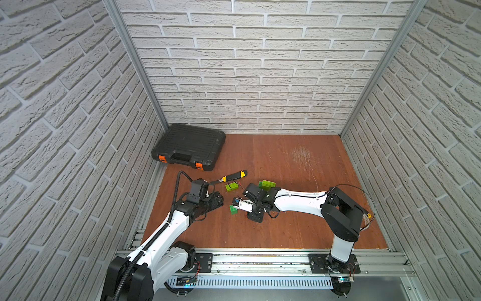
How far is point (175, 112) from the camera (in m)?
1.139
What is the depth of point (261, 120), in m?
1.191
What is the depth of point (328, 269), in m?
0.740
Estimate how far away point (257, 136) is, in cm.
123.8
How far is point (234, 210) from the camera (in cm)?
87.0
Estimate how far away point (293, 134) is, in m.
1.249
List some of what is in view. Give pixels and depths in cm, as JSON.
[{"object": "black plastic tool case", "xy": [183, 144], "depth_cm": 107.9}]
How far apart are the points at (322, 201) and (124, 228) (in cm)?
86.3
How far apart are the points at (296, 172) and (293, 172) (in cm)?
2.1
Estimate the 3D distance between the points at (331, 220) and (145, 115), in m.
0.995
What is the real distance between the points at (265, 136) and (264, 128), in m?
0.057
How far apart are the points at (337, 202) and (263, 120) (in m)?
0.764
